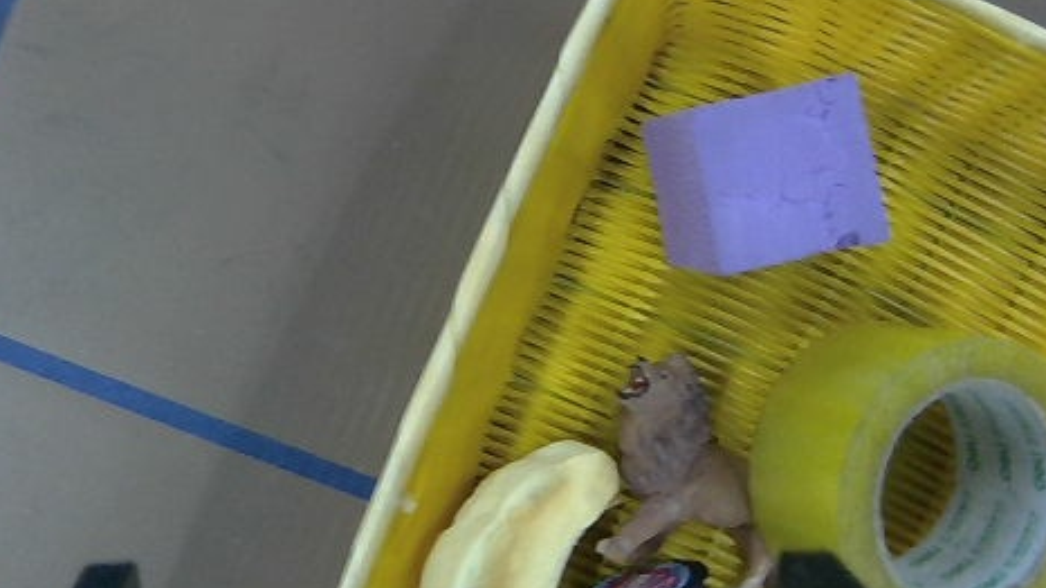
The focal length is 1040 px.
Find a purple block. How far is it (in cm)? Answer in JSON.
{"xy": [766, 180], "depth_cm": 35.1}
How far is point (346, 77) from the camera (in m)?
0.42
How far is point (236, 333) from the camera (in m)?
0.42
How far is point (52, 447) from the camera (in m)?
0.42
